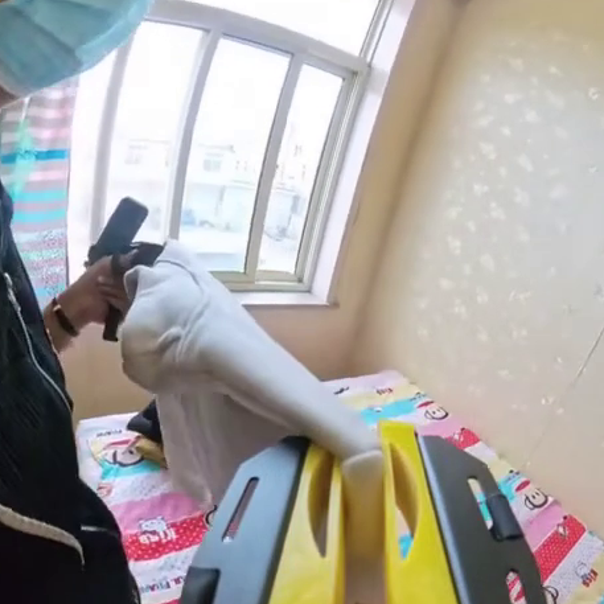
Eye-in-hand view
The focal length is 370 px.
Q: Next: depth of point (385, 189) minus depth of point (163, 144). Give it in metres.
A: Roughly 0.40 m.
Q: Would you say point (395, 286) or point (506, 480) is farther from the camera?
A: Point (395, 286).
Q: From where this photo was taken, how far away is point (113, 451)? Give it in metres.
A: Roughly 1.00 m.
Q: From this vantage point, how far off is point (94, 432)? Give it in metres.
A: Roughly 1.07 m.
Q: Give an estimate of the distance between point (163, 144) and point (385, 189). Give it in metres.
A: Roughly 1.06 m.
